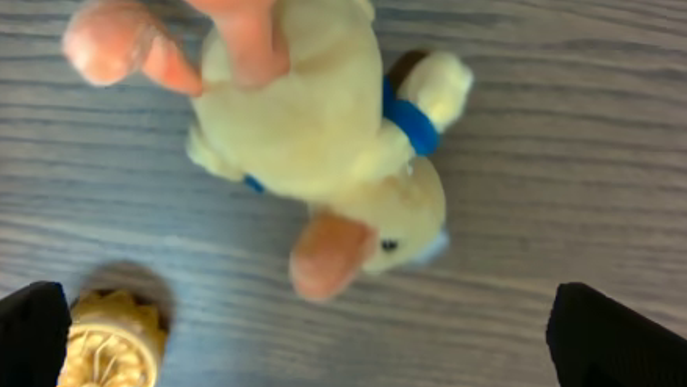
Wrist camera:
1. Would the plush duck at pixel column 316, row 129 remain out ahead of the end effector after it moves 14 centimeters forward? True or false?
False
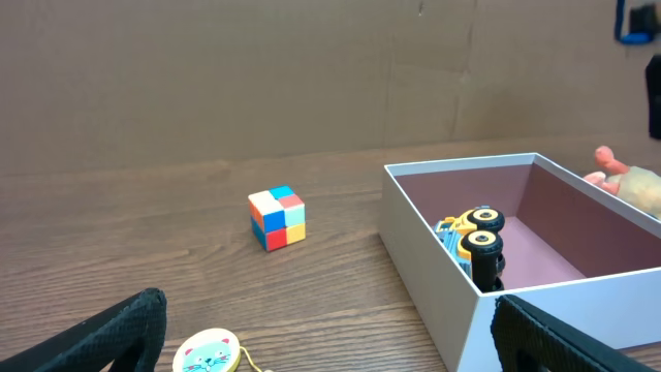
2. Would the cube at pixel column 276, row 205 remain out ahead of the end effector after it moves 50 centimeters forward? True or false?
False
